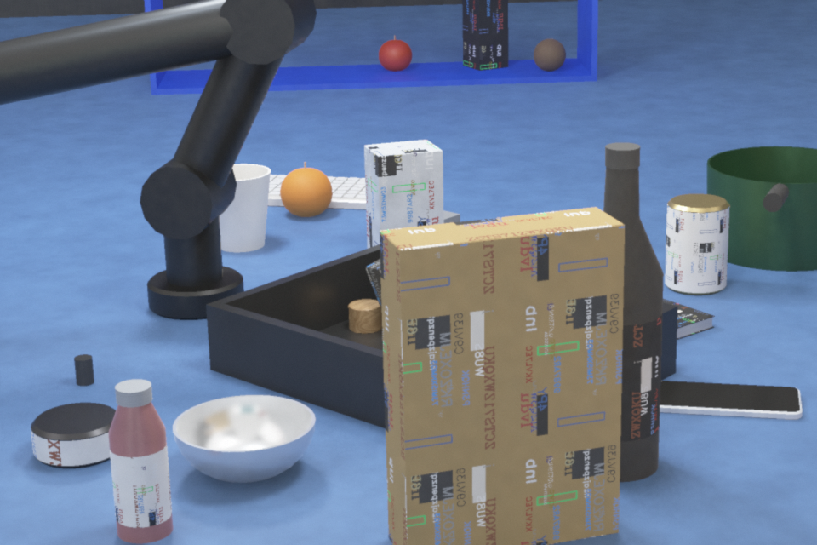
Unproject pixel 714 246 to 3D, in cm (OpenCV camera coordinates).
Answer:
(36.6, -3.1, 187.9)

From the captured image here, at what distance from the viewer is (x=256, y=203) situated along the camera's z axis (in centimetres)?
209.5

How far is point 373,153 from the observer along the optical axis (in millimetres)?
1958

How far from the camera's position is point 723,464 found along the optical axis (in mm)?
1445

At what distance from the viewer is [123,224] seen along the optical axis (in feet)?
7.41

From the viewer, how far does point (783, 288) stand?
6.296 feet

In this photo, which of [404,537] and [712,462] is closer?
[404,537]

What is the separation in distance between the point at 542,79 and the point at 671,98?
0.29 meters

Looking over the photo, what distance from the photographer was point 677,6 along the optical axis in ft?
13.49

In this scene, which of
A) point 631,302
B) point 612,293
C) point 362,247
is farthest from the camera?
point 362,247

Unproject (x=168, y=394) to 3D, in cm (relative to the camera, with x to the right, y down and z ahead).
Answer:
(-25.1, 12.7, 163.8)

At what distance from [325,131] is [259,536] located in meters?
1.54

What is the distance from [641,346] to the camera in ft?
4.52

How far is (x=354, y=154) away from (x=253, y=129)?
0.28 m

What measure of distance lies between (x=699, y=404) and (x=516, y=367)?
0.38m

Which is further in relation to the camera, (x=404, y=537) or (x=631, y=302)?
(x=631, y=302)

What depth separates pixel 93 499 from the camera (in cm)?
140.7
